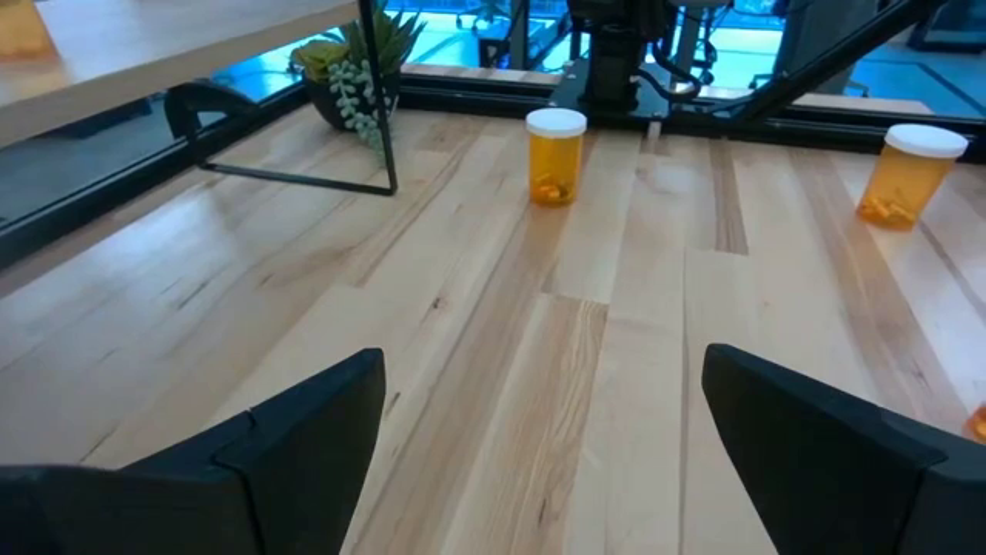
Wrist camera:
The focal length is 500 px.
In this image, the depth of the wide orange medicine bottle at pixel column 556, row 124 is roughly 0.37 m.
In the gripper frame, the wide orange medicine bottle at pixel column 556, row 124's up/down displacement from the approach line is 0.04 m up.
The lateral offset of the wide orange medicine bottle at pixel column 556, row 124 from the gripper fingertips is 0.03 m right.
